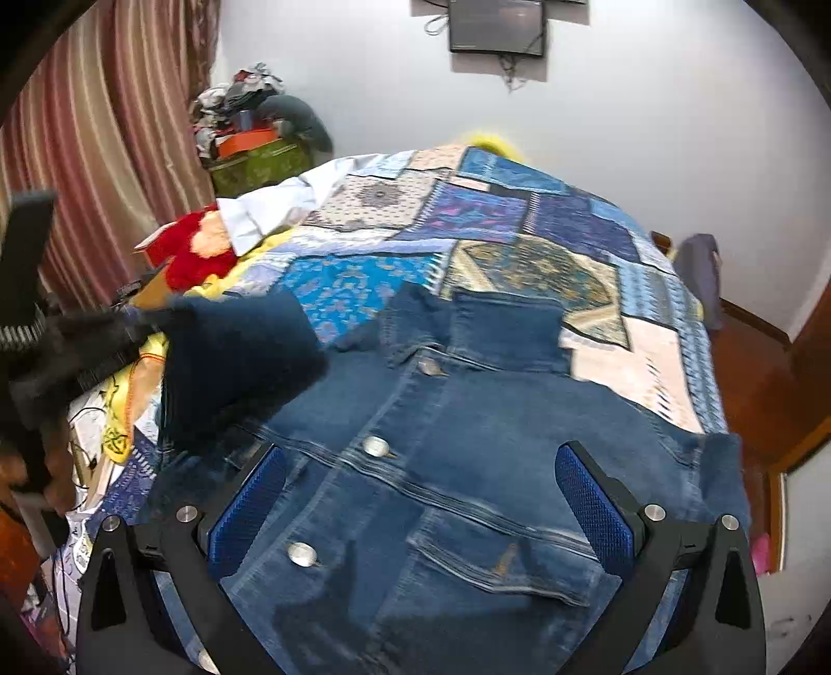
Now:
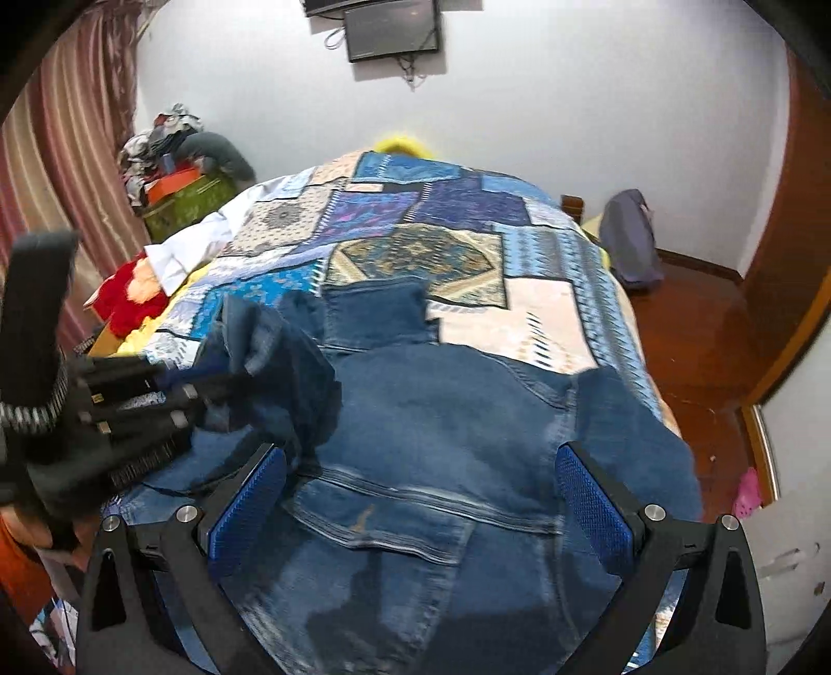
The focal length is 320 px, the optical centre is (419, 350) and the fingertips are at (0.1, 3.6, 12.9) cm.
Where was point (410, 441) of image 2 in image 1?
[549, 479]
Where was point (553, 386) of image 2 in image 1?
[679, 441]
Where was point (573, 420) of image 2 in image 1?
[698, 478]
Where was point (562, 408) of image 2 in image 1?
[687, 465]
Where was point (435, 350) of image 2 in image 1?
[578, 385]
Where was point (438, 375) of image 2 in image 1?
[580, 413]
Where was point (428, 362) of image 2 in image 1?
[570, 397]
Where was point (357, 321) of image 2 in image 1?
[491, 335]
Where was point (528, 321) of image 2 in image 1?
[648, 368]
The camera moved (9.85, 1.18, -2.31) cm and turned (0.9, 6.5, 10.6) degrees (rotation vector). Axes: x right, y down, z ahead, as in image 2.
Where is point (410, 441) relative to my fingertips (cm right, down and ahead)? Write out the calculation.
Same point in image 1: (549, 479)
Lens distortion: too large to triangulate
Depth: about 24.5 cm
Right of the camera: about -0.7 cm
Down from the camera: about 7.2 cm
Offset = (right, down, depth) - fingertips = (-0.7, 7.2, 24.5) - (0.1, 3.6, 12.9) = (-0.8, 3.6, 11.6) cm
Between the fingers? no
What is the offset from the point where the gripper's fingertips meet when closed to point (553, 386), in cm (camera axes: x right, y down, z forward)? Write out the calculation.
Same point in image 1: (679, 441)
Lens distortion: too large to triangulate
Depth: about 24.3 cm
Right of the camera: about 10.9 cm
Down from the camera: about 2.9 cm
Offset = (right, down, depth) - fingertips = (10.9, 2.9, 24.3) - (0.1, 3.6, 12.9) = (10.8, -0.7, 11.4) cm
Between the fingers? no
